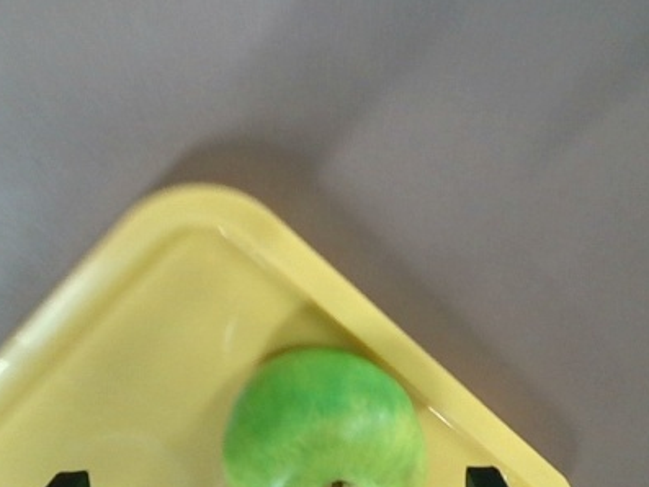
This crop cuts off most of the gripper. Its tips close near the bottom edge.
What forward distance along the gripper's axis separates the fingertips from the apple?
(A) 11.1 centimeters
(B) 6.0 centimeters
(C) 3.2 centimeters
B
Left or right of the gripper: the apple?
(A) left
(B) right
B
